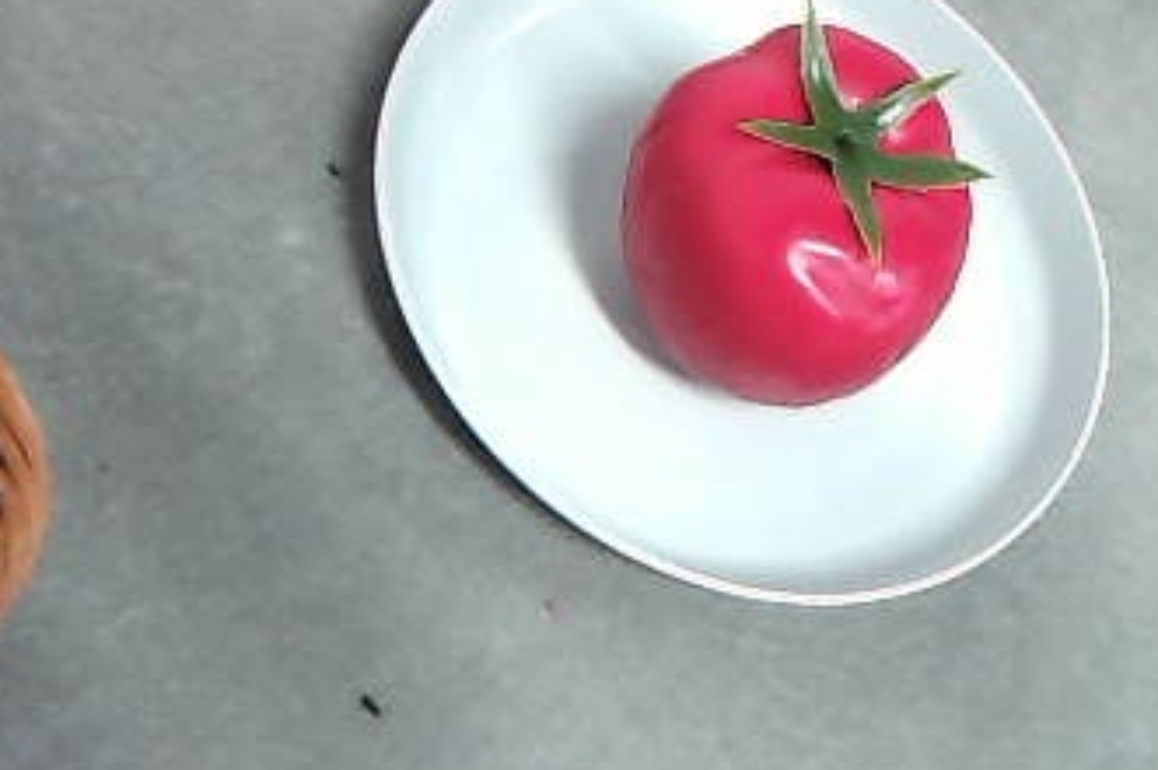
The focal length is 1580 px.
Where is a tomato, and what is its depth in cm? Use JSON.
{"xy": [795, 218], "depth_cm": 33.2}
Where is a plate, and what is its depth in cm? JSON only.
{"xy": [537, 61], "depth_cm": 38.8}
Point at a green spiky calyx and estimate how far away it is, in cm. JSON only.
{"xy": [841, 138], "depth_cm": 33.9}
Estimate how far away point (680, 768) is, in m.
0.342
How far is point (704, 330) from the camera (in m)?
0.343
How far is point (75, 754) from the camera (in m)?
0.297
